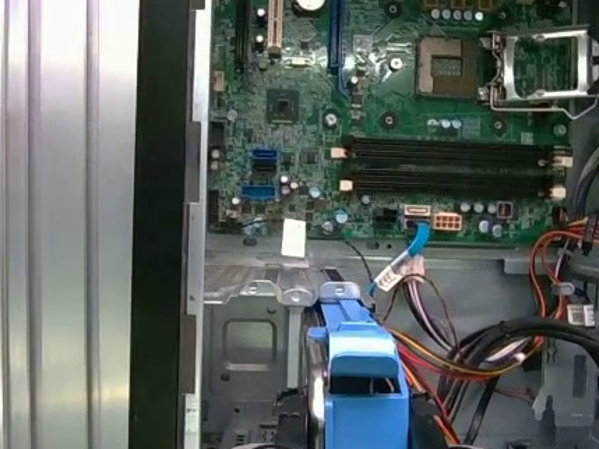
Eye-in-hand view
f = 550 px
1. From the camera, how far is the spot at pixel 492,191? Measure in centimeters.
Roughly 37.3 cm.
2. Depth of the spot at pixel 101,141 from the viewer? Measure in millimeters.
Roughly 389 mm.
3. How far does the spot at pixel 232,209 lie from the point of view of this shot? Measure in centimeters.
Roughly 37.3 cm.
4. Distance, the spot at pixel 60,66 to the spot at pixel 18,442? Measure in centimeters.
Roughly 26.6 cm.
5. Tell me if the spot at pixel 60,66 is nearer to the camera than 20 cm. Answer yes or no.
No.
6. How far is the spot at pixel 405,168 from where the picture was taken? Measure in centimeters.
Roughly 37.2 cm.
